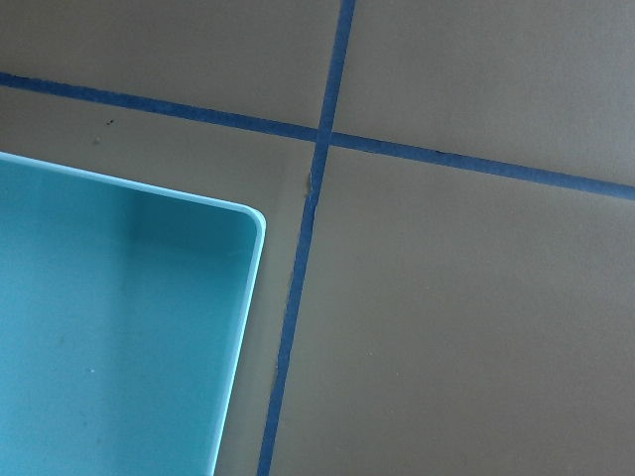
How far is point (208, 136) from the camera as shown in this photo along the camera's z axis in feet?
1.144

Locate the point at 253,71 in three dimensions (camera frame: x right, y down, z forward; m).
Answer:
(-0.049, -0.124, 0.344)

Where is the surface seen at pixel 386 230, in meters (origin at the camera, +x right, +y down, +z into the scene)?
(0.053, -0.005, 0.357)

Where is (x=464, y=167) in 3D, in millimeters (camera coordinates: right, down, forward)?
(112, -53, 352)

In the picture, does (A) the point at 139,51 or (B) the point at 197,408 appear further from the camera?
(B) the point at 197,408

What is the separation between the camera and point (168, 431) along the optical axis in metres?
0.370

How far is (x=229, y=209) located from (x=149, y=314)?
0.104m

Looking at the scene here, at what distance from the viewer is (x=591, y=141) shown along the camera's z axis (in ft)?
1.152

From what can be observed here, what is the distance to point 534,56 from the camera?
345mm

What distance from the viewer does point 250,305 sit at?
36.2 cm

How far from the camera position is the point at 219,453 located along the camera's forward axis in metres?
0.374

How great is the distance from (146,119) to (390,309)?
0.783 ft

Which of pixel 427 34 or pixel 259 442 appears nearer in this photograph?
pixel 427 34

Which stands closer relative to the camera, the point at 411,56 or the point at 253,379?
the point at 411,56

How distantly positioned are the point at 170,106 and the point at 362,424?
293mm

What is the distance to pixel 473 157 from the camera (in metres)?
0.351

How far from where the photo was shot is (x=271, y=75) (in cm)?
34.5

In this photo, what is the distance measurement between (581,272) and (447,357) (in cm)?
12.5

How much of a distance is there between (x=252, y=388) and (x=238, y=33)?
0.275 m

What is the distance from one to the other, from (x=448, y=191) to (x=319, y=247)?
0.356 feet

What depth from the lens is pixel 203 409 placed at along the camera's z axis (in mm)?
368
